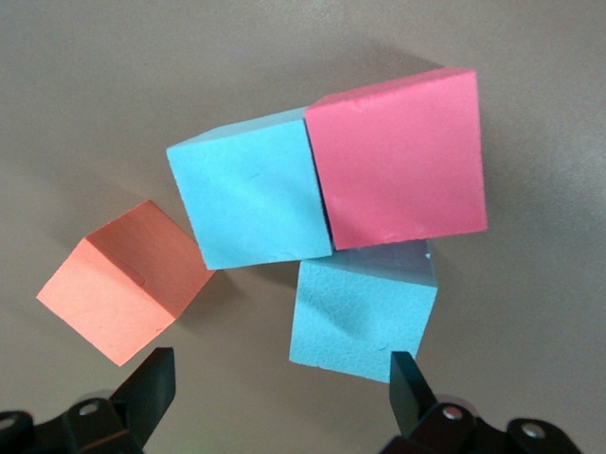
(1) From the camera's view, if a tape measure were pulled out from the gripper to reach the pink cube located at (396, 144), which way would it extend, left or right?
Solution: right
(2) With pixel x increasing to the right, is the image centre's x minus the orange-red block located at (133, 274)'s x-coordinate positive or negative?
Solution: positive
(3) If the orange-red block located at (133, 274) were nudged slightly to the left from the camera's view, would the orange-red block located at (133, 274) and the pink cube located at (396, 144) end up closer together or further apart?
Solution: further apart
